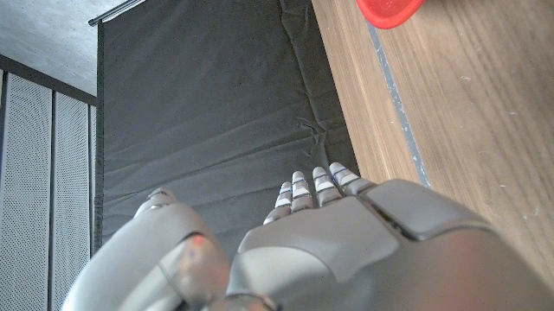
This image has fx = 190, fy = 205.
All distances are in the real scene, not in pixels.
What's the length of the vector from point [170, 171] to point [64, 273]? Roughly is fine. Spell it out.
One hundred four centimetres.
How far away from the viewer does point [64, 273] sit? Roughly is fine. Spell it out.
One hundred four centimetres.
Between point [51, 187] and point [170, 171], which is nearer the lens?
Point [170, 171].
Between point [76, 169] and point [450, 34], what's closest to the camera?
Point [450, 34].
